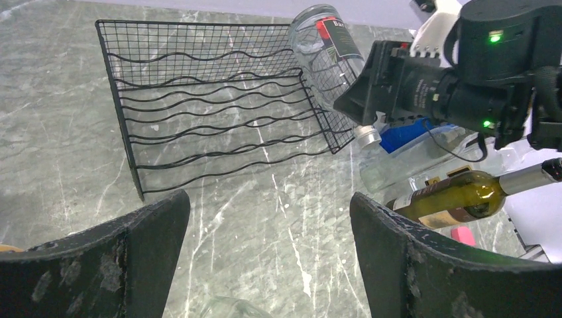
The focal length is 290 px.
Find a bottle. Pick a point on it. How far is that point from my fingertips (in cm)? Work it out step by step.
Where the fingertips would meet: at (268, 194), depth ~ 14.9 cm
Bottle: at (463, 199), depth ~ 42.8 cm
Forward = object depth - fingertip depth = 42.8 - 14.9 = 27.9 cm
Right of the fingertips ~ 28.2 cm
Down from the fingertips ~ 4.0 cm
Distance = sqrt(forward**2 + right**2 + down**2) = sqrt(27.9**2 + 28.2**2 + 4.0**2) = 39.9 cm
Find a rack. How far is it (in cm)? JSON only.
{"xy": [221, 114], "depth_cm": 53.1}
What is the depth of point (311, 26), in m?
0.43
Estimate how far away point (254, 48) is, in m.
0.63
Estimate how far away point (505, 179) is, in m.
0.39
